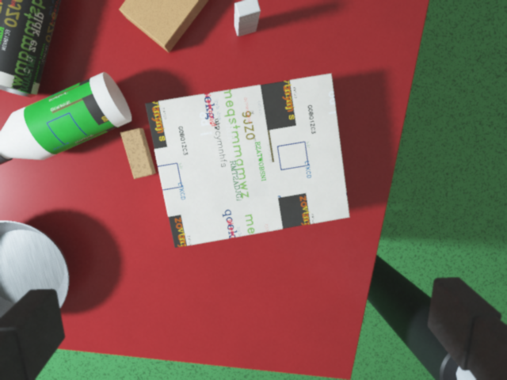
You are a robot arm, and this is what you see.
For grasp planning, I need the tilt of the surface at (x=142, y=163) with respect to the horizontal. 0 deg.
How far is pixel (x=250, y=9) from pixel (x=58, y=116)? 22.6 cm.
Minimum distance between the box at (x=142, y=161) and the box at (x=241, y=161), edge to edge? 1.5 cm.
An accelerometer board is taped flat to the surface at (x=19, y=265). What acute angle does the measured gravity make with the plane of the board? 90 deg.
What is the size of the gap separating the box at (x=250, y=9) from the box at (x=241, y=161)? 6.6 cm.
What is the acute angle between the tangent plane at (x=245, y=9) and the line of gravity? 89 deg.
